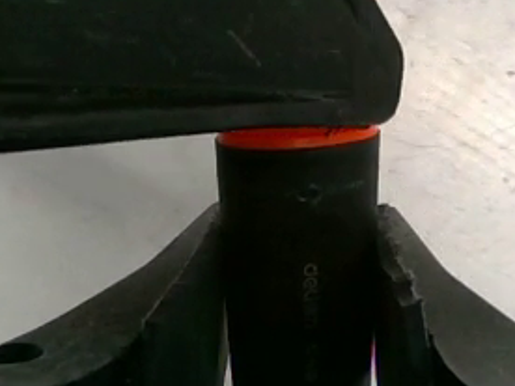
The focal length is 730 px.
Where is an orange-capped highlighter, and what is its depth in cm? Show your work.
Pixel: (295, 187)
Edges: (228, 325), (370, 325)
Apparent size = 370 - 228 = 142 px
True size: about 2.6 cm
Distance from the camera = focal length * true size / apparent size = 730 * 2.6 / 142 = 13.4 cm
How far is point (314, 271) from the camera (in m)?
0.13
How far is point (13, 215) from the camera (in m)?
0.24
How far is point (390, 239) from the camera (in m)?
0.12
